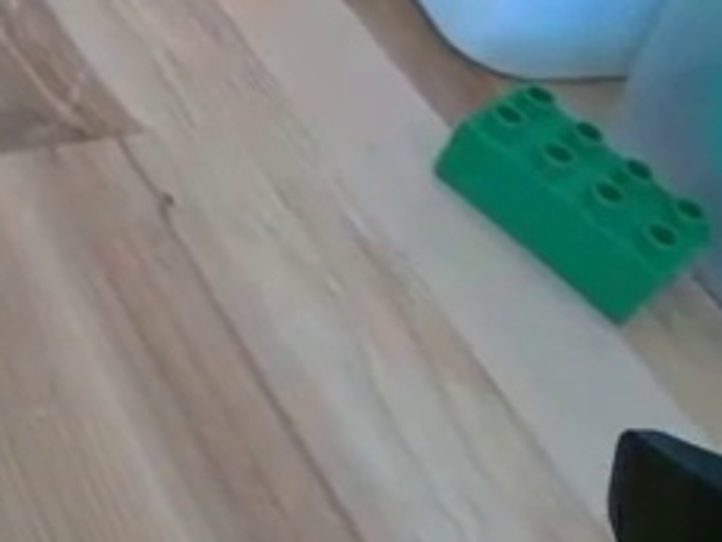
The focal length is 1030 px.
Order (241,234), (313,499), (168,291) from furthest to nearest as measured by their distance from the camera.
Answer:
(241,234) > (168,291) > (313,499)

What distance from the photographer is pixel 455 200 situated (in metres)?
0.288

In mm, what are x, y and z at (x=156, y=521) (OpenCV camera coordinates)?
(-39, 48, 192)

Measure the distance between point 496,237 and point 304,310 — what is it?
6.6 cm

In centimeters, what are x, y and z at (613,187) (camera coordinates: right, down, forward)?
(6.2, -2.1, 27.8)

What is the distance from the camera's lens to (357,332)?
24.4cm

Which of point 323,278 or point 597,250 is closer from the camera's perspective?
point 323,278

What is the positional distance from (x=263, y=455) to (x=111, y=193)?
0.076 meters

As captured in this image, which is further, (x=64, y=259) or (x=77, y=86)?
(x=77, y=86)

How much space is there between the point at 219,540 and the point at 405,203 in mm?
116

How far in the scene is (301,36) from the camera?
12.33 inches

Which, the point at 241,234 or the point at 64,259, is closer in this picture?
the point at 64,259

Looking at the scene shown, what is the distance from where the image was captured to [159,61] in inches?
11.09

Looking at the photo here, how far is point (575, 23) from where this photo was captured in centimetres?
32.1

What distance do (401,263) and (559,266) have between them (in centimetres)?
4.3

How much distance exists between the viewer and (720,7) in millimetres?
290

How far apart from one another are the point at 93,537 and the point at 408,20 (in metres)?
0.211

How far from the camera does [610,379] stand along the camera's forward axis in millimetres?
265

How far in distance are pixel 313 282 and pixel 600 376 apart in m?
0.073

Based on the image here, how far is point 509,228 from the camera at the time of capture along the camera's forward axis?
285 millimetres

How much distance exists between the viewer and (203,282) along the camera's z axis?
0.774 ft

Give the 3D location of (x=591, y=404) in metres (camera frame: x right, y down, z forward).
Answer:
(0.052, 0.032, 0.257)

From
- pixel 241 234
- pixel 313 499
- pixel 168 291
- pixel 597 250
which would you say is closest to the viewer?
pixel 313 499
